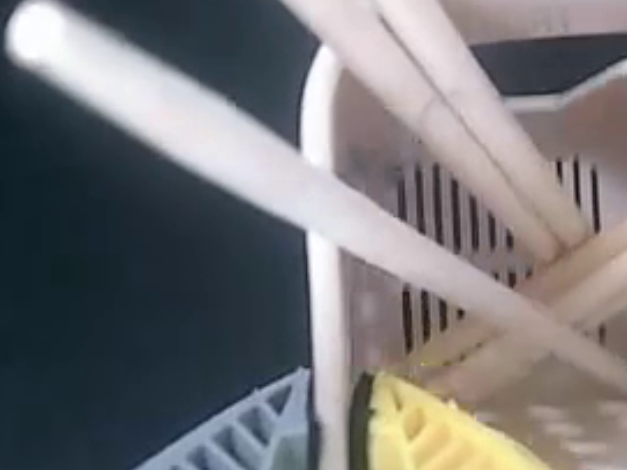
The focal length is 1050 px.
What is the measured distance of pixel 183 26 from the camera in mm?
273

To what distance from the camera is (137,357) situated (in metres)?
0.267

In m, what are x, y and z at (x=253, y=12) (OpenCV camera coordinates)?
(-0.015, -0.057, 0.271)

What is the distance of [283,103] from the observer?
27.1 cm

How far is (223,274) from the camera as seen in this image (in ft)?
0.881

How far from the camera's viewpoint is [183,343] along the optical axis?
0.875ft

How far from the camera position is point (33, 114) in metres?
0.273

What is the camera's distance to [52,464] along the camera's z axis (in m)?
0.265

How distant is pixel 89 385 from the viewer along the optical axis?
26.7 centimetres

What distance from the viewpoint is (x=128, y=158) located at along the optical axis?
272 mm
